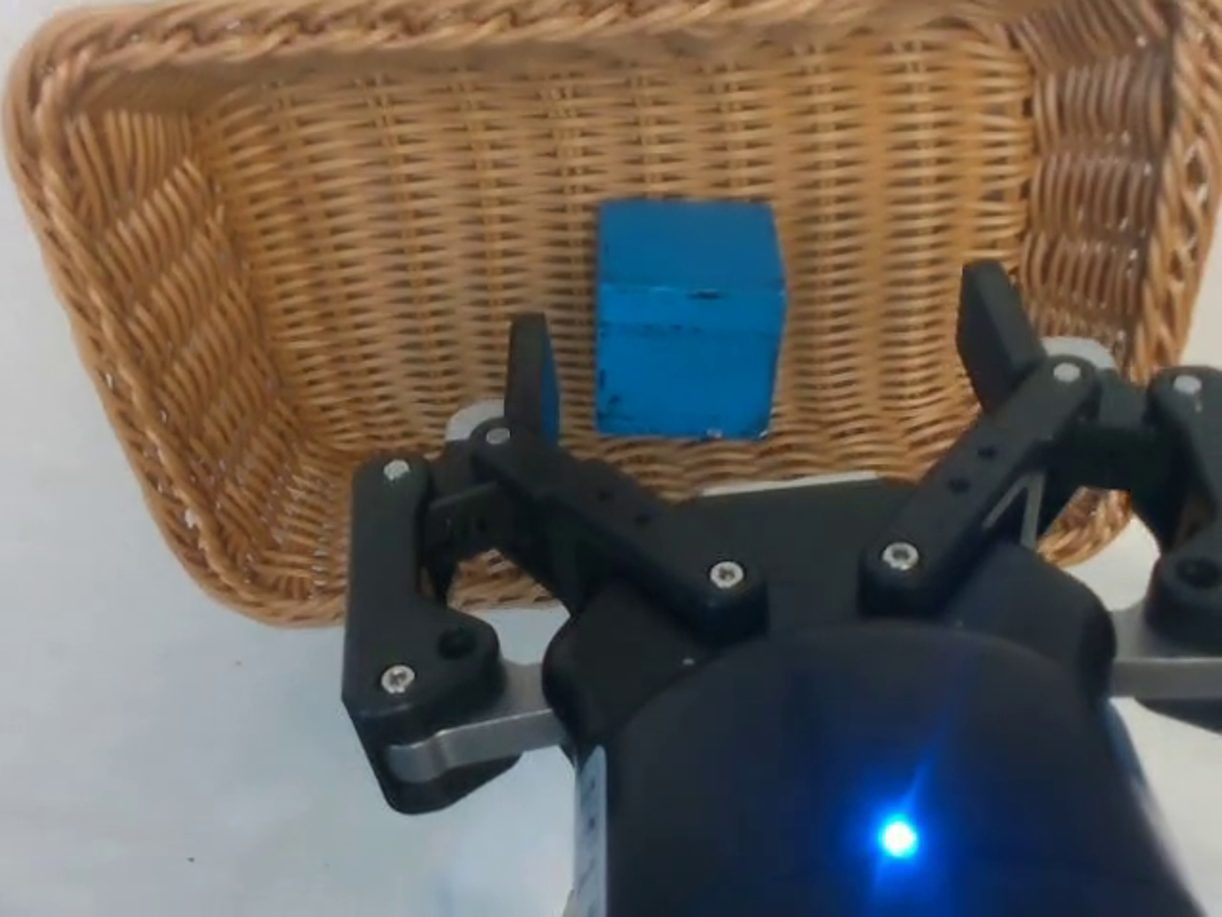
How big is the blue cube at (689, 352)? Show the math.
Physical size: about 6.8 cm
Edges: (688, 435), (693, 202)
Apparent size = sqrt((693 - 688)^2 + (435 - 202)^2) = 233 px
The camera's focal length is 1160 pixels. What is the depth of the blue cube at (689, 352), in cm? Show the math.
Depth = focal length * physical size / apparent size = 1160 * 6.8 / 233 = 33.9 cm
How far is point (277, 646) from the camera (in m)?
0.474
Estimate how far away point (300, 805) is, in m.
0.539
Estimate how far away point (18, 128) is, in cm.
27.7
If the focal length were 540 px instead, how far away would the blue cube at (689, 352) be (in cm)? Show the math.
Depth = focal length * physical size / apparent size = 540 * 6.8 / 233 = 15.8 cm
